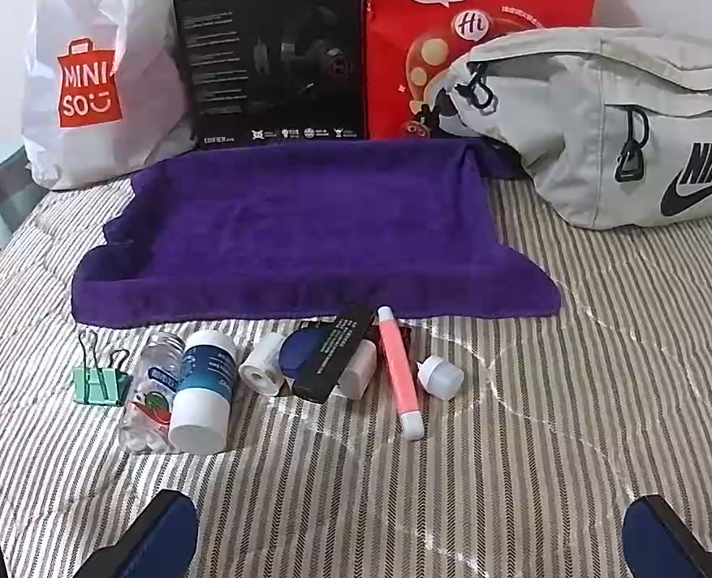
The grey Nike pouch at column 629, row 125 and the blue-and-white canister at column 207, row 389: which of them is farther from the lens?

the grey Nike pouch

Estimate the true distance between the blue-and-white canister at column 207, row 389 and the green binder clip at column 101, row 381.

roughly 0.099 m

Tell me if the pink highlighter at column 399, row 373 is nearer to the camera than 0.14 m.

no

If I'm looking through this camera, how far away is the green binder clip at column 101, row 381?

roughly 0.318 m

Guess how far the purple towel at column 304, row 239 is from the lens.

roughly 0.430 m

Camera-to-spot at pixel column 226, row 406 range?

roughly 0.286 m

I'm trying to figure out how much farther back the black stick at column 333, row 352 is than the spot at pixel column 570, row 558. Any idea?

roughly 0.073 m

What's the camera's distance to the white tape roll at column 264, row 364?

roughly 0.302 m

